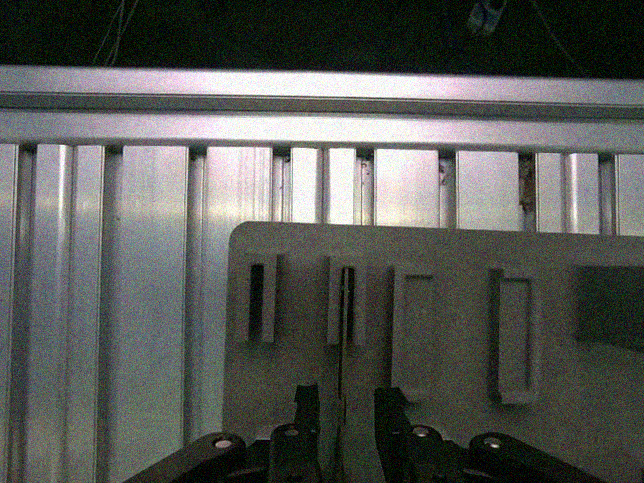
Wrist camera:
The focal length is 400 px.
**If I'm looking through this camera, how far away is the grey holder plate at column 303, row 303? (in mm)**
180

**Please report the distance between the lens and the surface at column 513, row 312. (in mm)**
174

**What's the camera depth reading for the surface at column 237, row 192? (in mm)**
189

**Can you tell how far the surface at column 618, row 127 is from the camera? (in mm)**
196

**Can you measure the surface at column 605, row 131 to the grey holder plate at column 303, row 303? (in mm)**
171

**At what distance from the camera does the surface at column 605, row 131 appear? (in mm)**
196

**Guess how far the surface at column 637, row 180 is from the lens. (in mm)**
194

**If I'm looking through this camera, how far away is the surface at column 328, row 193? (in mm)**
191

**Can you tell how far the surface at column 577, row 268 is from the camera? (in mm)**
183

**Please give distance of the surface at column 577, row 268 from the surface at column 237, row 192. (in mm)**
162

